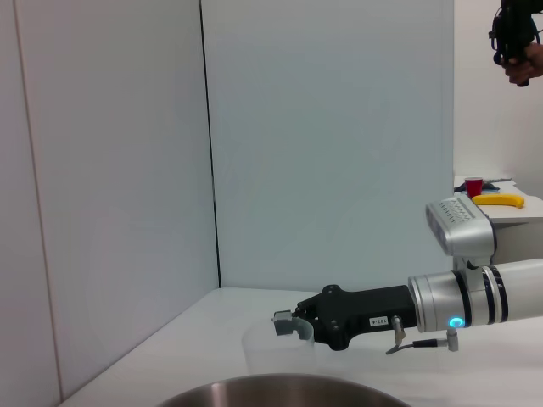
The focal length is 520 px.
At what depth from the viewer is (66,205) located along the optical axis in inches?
22.64

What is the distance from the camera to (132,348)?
696 mm

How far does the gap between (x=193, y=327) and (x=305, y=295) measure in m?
0.21

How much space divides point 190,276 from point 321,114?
0.34m

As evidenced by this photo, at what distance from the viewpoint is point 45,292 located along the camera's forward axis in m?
0.55

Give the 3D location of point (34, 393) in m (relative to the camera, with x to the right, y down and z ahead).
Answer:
(-0.237, 0.193, 0.536)

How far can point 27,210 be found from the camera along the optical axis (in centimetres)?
52.4

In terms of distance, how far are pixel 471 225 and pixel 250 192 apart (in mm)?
480

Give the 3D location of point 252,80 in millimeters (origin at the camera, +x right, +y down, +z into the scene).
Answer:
(-22, -208, 858)

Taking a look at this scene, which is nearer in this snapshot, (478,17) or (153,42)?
(153,42)

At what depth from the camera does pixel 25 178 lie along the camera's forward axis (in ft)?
1.71

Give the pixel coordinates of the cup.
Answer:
(271,349)

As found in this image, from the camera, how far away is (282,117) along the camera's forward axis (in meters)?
0.85

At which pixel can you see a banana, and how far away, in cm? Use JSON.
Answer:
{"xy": [500, 201], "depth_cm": 183.0}

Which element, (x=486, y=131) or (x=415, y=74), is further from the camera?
(x=486, y=131)

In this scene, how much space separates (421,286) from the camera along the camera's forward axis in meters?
0.51

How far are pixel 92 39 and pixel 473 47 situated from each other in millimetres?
2115

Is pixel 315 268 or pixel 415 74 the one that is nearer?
pixel 415 74

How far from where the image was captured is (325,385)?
37.6cm
